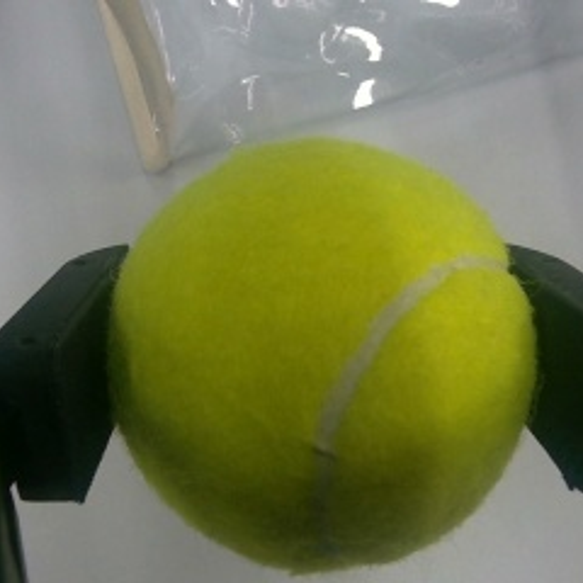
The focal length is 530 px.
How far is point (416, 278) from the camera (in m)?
0.07
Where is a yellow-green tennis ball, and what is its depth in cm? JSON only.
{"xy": [324, 360], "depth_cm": 6.3}
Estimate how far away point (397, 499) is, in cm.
6.6
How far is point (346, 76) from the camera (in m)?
0.24
